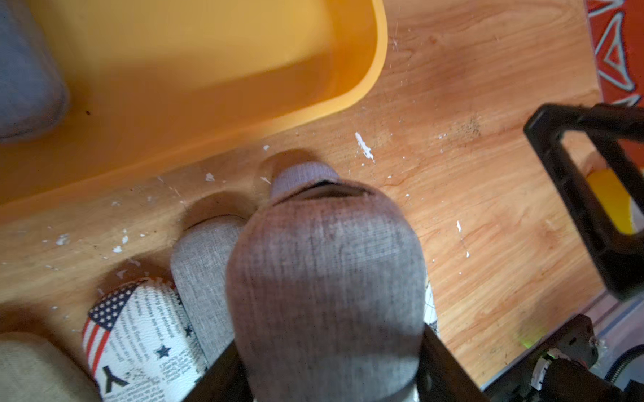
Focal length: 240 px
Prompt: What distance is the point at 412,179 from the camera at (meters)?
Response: approximately 0.249 metres

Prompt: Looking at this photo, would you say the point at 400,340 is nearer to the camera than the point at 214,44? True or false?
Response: true

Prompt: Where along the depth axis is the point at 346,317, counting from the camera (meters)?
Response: approximately 0.067 metres

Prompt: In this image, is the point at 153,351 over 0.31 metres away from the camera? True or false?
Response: false

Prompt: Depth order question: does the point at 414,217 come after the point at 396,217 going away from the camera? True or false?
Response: true

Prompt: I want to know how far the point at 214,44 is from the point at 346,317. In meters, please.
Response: approximately 0.213 metres

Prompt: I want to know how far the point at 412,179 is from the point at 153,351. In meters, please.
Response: approximately 0.248 metres

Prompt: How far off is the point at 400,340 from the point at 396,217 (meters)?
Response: approximately 0.035 metres

